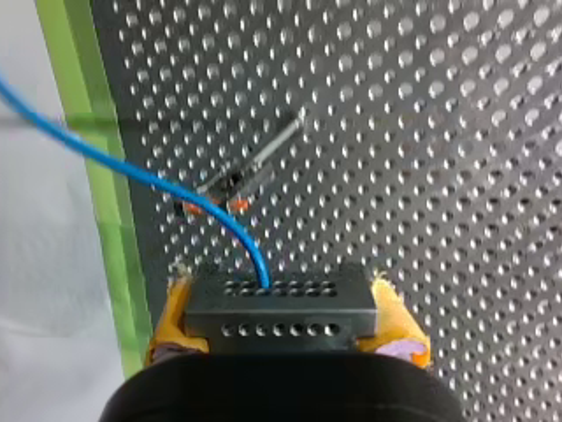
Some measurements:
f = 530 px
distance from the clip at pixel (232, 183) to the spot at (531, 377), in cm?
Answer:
About 29.7 centimetres
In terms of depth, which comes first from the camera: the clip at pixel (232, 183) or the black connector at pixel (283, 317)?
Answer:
The black connector
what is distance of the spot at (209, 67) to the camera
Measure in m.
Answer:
About 0.399 metres
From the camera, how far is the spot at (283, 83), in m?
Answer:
About 0.386 metres
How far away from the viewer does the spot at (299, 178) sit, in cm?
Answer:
About 41.5 centimetres
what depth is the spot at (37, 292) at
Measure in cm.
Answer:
About 56.7 centimetres
